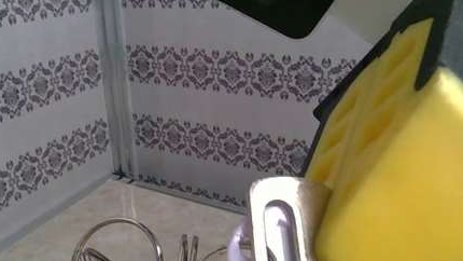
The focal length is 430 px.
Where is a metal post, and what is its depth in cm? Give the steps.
Pixel: (108, 44)
Endpoints: (98, 45), (125, 42)
Span in pixels = sqrt((125 - 98)^2 + (45 - 42)^2) = 27 px
Physical span: about 5.0 cm
Depth = focal length * physical span / span in pixels = 430 * 5.0 / 27 = 79.6 cm
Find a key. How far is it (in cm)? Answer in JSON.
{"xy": [297, 250], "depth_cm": 7.7}
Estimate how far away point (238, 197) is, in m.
0.786
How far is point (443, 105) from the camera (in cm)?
6.5
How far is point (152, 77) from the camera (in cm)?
78.6
